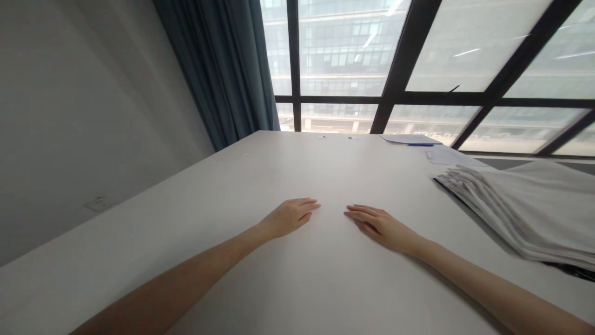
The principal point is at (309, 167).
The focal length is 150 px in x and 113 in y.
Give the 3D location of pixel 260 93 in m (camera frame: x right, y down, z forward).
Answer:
(-0.391, -0.783, 1.165)

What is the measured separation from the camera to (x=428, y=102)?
123.8 cm

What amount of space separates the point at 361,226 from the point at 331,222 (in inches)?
2.60

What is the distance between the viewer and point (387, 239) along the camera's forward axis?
0.896ft

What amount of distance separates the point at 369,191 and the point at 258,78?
1326 millimetres

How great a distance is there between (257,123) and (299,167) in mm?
971

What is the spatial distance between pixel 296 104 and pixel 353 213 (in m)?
1.40

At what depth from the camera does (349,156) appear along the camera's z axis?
2.248ft

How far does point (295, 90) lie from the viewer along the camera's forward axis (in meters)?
1.25

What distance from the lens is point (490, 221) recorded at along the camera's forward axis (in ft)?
1.03

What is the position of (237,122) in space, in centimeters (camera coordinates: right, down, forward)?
(-64.7, -53.1, 130.8)

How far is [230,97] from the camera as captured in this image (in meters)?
1.19

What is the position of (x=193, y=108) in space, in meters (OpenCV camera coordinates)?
(-0.951, -0.642, 1.187)

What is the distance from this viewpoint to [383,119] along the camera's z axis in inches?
52.40

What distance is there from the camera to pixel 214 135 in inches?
53.31

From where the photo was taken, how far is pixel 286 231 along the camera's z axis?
0.29 m
